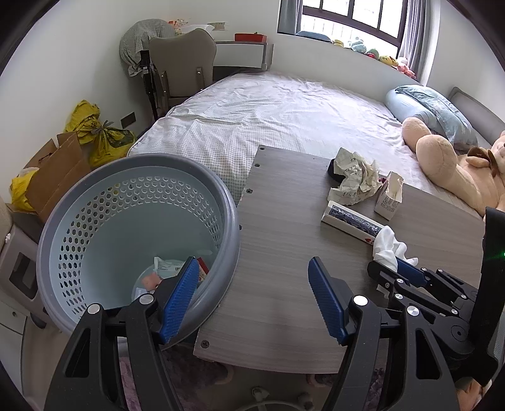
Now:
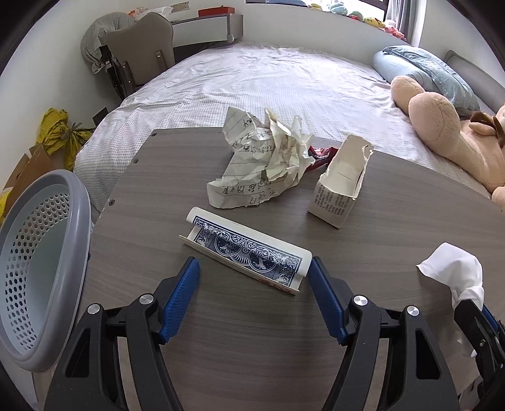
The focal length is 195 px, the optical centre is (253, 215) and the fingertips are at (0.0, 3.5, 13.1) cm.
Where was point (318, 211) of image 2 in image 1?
[381, 210]
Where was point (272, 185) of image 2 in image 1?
[361, 194]
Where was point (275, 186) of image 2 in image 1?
[362, 195]
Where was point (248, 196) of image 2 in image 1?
[351, 199]
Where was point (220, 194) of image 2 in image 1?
[339, 195]
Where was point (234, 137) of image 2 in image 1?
[345, 166]
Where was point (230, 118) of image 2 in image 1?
[341, 154]
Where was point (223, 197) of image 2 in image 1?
[340, 197]
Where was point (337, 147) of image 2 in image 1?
[385, 178]
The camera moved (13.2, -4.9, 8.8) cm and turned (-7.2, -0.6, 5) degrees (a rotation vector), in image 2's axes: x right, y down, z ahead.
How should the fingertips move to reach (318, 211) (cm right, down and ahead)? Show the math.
In image 1: (381, 210)
Lens distortion: too large to triangulate
Estimated depth: about 13.8 cm
Right of the camera: about 4.8 cm
Down from the camera: about -0.3 cm
From the fingertips = (right, down, depth) - fingertips = (4.8, -0.3, 13.8) - (0.0, 3.5, 13.1) = (4.8, -3.8, 0.7) cm
Between the fingers? no
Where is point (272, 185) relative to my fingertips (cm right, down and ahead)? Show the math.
In image 1: (361, 194)
Lens distortion: too large to triangulate
Estimated depth: about 14.0 cm
Right of the camera = (x - centre x) * depth / focal length = (272 - 253) * 14.0 / 195 = 1.4 cm
Down from the camera = (y - centre y) * depth / focal length = (185 - 215) * 14.0 / 195 = -2.2 cm
From the fingertips = (right, down, depth) - fingertips = (1.4, -2.2, 14.0) - (0.0, 3.5, 13.1) = (1.4, -5.7, 0.9) cm
Between the fingers? no
